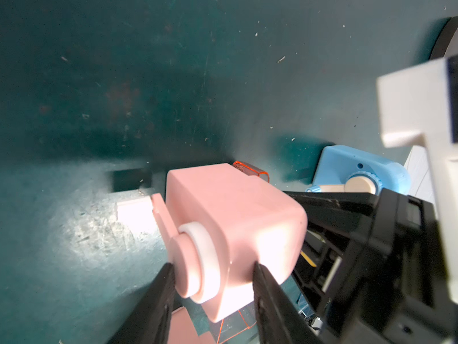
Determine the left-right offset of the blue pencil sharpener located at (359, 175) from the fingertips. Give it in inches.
6.0 to the right
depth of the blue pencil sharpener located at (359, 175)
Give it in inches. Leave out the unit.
8.0
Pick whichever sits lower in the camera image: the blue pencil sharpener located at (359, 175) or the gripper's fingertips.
the gripper's fingertips
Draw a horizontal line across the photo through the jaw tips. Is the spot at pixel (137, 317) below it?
yes
